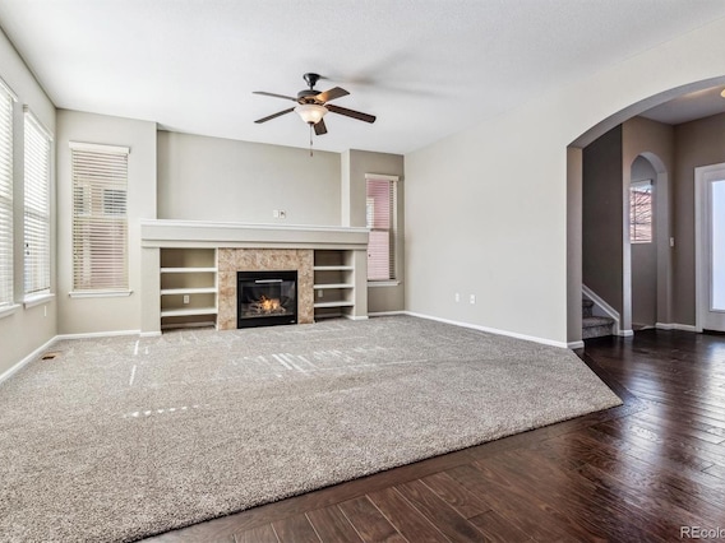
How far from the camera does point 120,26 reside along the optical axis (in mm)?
3447

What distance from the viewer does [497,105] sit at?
5.31m

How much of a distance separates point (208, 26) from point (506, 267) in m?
4.39

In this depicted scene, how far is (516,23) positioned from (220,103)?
3560mm

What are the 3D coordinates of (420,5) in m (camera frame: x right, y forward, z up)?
(0.45, 3.19, 2.08)

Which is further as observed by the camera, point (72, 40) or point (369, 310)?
point (369, 310)

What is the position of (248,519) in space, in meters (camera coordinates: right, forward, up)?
(-0.45, 1.60, -0.98)

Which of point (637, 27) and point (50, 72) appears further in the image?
point (50, 72)

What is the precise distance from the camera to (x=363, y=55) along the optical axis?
3954mm

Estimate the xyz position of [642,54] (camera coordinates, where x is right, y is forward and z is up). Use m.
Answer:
(2.67, 3.94, 2.08)

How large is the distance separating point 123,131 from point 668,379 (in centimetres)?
698

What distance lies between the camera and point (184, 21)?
338cm

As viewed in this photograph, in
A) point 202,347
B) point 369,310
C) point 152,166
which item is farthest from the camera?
point 369,310

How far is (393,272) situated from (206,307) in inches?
134

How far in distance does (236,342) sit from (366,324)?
85.3 inches

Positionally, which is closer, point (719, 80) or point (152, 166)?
point (719, 80)

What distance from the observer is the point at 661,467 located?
204 centimetres

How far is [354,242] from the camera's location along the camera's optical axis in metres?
6.94

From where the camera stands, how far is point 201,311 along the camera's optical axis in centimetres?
599

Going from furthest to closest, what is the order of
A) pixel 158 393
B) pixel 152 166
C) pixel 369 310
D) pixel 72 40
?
1. pixel 369 310
2. pixel 152 166
3. pixel 72 40
4. pixel 158 393

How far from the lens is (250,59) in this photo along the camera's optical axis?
4.02 m

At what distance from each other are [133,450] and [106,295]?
4.13m

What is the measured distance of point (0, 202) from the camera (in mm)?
3460
